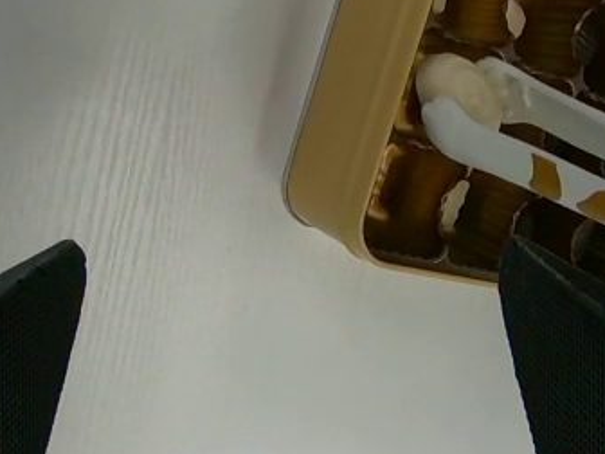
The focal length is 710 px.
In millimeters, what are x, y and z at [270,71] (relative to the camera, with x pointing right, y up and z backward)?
(-13, 63, -281)

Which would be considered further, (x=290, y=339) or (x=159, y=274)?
(x=290, y=339)

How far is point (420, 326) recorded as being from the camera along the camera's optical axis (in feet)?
1.200

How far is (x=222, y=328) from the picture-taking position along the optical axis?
1.007 ft

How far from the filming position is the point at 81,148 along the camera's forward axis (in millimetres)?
254

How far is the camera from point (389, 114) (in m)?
0.250

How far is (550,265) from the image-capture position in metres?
0.123

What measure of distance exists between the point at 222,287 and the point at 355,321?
7.5 cm

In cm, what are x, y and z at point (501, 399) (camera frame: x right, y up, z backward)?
(11.4, -9.7, -41.5)

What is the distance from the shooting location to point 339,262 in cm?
32.7

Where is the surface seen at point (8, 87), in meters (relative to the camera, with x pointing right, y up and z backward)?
(-0.100, 0.047, -0.235)

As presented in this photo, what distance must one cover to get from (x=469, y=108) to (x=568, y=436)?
15.0 centimetres

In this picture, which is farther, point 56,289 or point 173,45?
point 173,45

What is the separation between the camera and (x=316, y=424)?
13.79 inches

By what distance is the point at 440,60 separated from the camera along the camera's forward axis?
247mm

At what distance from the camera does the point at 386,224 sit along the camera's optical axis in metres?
0.297

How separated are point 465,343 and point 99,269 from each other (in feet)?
0.674

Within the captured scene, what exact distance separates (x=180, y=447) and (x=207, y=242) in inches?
3.66

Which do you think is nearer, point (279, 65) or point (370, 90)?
point (370, 90)

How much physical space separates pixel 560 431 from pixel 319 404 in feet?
0.783

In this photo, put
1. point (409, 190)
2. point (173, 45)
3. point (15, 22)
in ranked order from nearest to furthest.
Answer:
1. point (15, 22)
2. point (173, 45)
3. point (409, 190)

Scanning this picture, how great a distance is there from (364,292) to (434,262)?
6.4 centimetres

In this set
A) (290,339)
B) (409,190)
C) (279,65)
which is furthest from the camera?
(290,339)
